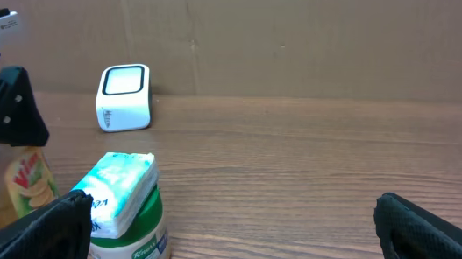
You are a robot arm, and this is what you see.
**Tool tip moves 6 cm along its heading. Still short of the bottle at (8,170) afterwards? True or false?**
True

**How far must the arm move sideways so the gripper is aligned with the bottle at (8,170)?**
20.9 cm to the left

